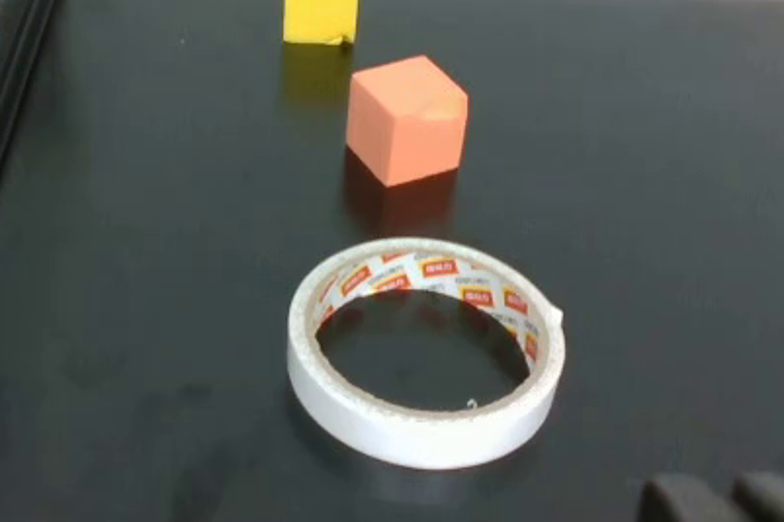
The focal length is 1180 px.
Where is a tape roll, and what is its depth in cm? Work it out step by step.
Location: (392, 433)
Opposite edges: (288, 353), (564, 353)
Size in pixels = 564 - 288 = 276 px
Real size: about 9.2 cm
Distance from the camera = focal length * real size / size in pixels = 1180 * 9.2 / 276 = 39.3 cm
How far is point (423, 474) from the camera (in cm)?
38.1
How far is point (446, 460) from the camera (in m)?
0.379
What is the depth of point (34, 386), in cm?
40.5
